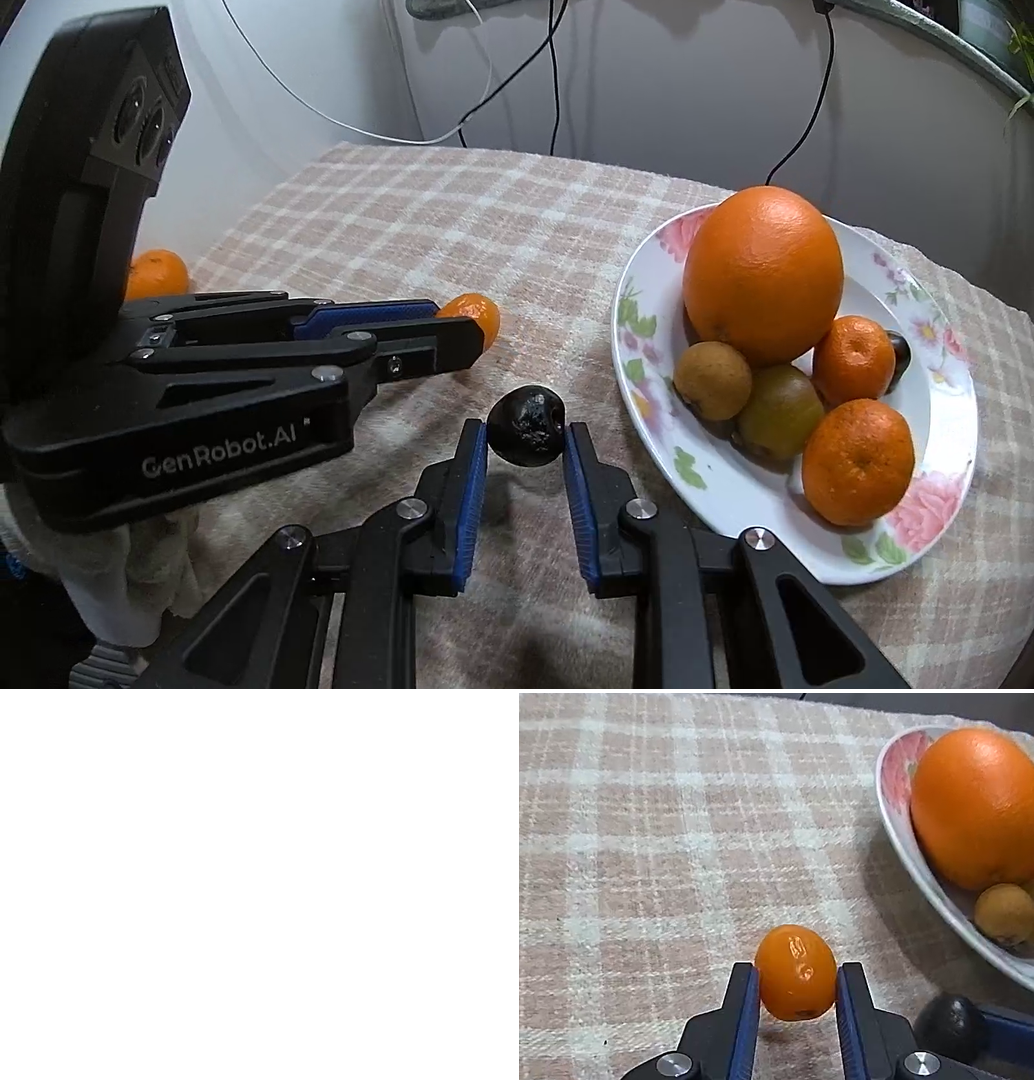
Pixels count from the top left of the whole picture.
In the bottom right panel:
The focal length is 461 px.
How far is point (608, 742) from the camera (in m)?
0.206
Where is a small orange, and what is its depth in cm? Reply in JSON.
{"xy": [796, 973], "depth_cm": 12.1}
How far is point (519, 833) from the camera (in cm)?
15.8
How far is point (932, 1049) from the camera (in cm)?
12.5
